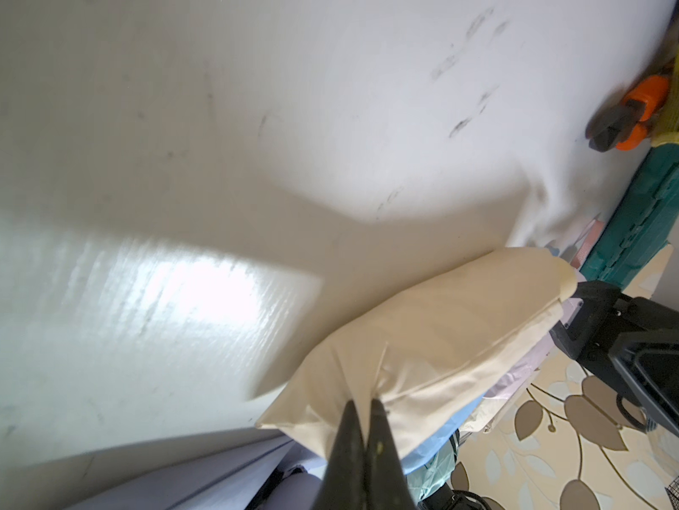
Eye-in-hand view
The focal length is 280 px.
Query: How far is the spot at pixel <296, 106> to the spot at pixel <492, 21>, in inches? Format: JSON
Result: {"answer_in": 2.8}
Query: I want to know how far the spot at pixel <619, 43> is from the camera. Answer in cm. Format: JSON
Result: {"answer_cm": 13.6}
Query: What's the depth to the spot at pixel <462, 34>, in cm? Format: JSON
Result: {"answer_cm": 8.5}
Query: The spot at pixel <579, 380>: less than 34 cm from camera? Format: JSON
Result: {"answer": false}
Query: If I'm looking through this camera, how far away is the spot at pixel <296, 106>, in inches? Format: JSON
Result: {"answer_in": 2.9}
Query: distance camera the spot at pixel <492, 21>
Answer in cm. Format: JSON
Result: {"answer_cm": 8.8}
